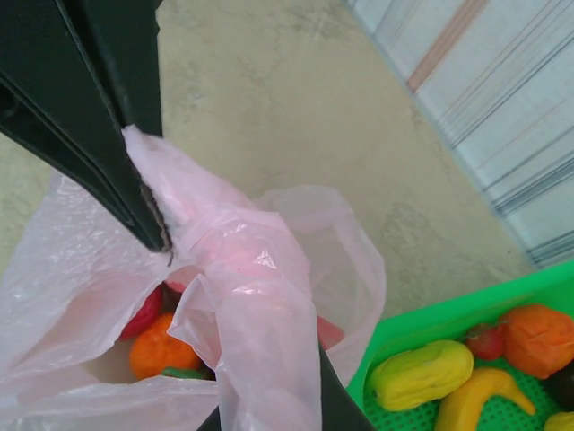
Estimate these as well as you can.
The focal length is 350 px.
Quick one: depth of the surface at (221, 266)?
about 8.7 cm
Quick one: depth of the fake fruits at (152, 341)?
about 28.2 cm
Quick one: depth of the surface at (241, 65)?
about 52.6 cm
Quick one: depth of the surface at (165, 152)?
about 9.9 cm
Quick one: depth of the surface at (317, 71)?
about 56.7 cm
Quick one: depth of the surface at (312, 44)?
about 59.9 cm
